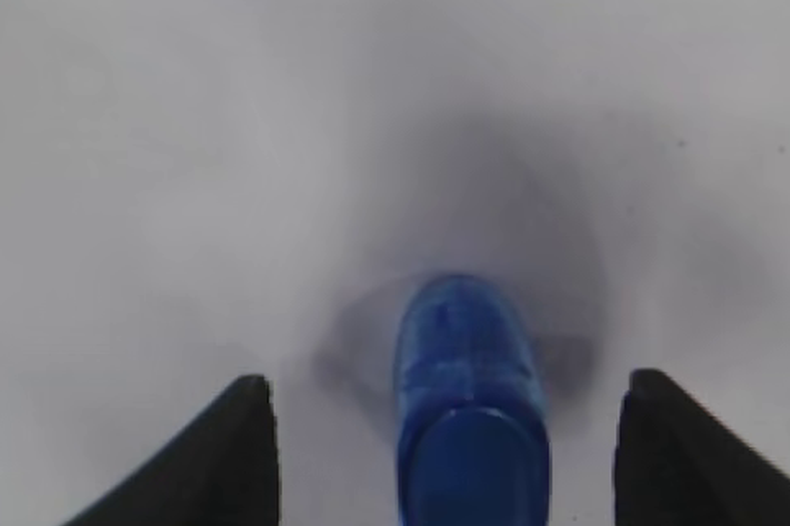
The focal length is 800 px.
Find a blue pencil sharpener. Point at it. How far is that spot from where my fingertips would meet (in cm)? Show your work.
Where the fingertips would meet: pixel (442, 397), depth ~ 12.1 cm
Blue pencil sharpener: pixel (469, 423), depth ~ 9.6 cm
Forward = object depth - fingertip depth = 9.6 - 12.1 = -2.5 cm
Right of the fingertips ~ 0.3 cm
Down from the fingertips ~ -0.2 cm
Straight-line distance = sqrt(forward**2 + right**2 + down**2) = sqrt((-2.5)**2 + 0.3**2 + (-0.2)**2) = 2.5 cm
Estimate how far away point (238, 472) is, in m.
0.098
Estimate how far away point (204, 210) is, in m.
0.122
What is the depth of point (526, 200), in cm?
12.3
